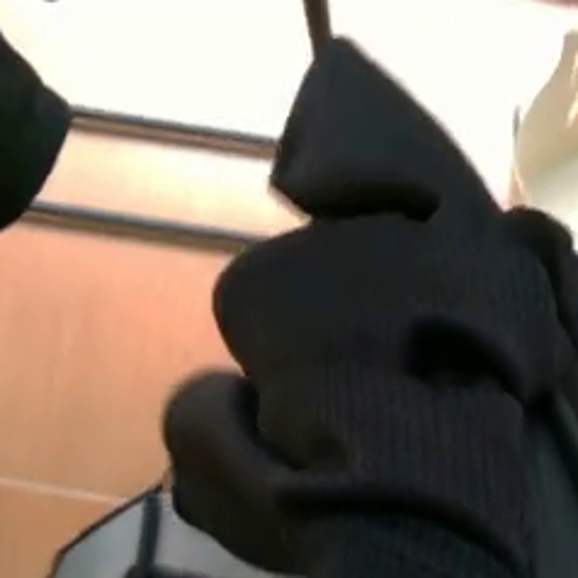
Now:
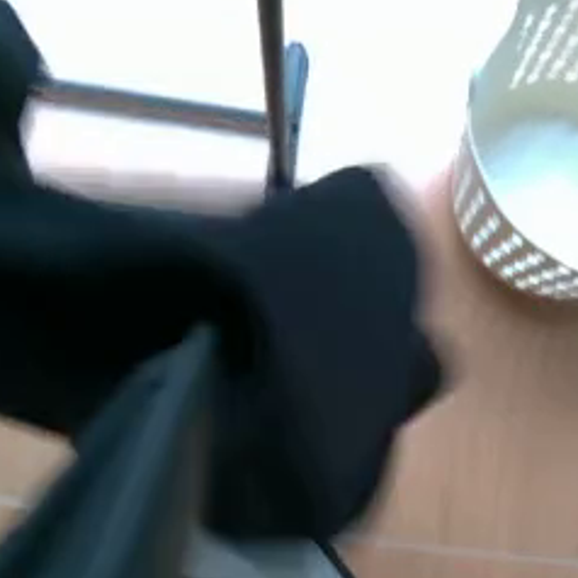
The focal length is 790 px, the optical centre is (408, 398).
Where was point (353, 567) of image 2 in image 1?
hidden
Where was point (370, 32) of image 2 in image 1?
[437, 74]
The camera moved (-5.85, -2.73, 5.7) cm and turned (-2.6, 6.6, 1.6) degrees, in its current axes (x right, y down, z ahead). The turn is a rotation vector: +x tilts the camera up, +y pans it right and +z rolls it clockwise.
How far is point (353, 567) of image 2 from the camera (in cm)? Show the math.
Match in image 1: hidden, so can't triangulate
Depth ~ 119.3 cm
